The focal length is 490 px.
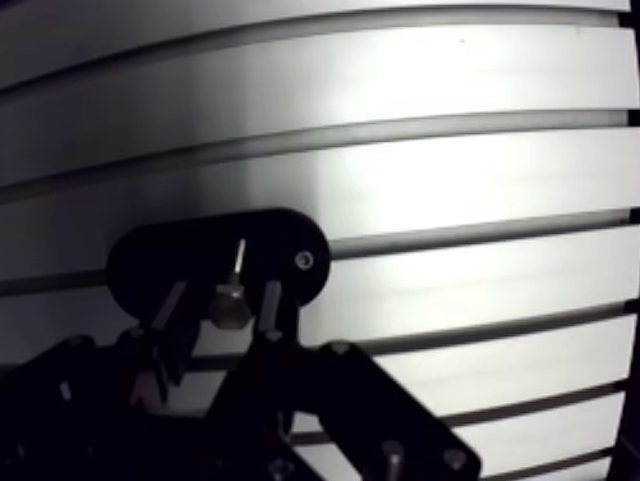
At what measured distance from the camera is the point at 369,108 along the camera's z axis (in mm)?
204

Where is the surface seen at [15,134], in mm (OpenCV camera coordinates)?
(-151, -54, 206)

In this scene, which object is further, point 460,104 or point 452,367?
point 452,367

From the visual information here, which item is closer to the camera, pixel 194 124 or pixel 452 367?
pixel 194 124

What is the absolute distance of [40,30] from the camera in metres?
0.194

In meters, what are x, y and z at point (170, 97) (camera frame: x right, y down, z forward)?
(-0.066, -0.063, 0.203)

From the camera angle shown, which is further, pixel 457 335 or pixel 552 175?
pixel 457 335

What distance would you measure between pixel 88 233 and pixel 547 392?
0.250m

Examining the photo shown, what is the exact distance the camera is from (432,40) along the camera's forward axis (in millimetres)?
197

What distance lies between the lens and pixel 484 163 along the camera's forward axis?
8.22 inches

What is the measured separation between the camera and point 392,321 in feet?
0.743

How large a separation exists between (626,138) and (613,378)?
132mm

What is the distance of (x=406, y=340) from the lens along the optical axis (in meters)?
0.235

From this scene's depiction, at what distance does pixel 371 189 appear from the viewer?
212mm

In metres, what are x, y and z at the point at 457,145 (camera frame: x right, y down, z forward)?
(0.061, -0.042, 0.207)

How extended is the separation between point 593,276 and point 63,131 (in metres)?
0.271

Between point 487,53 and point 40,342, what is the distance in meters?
0.268

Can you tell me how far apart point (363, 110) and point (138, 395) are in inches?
5.77

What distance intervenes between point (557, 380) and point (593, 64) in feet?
0.537

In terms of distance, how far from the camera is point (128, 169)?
0.217m

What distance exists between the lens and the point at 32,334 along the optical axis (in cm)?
23.2
